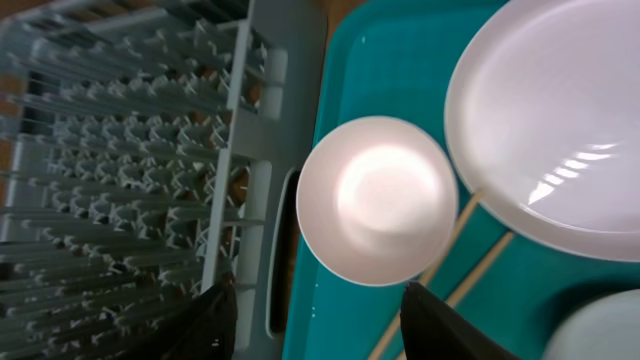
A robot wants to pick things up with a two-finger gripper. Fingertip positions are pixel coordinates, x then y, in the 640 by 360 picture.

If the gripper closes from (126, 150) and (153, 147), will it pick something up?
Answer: No

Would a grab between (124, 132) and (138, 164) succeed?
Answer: No

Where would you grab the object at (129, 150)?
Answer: [[138, 164], [142, 135]]

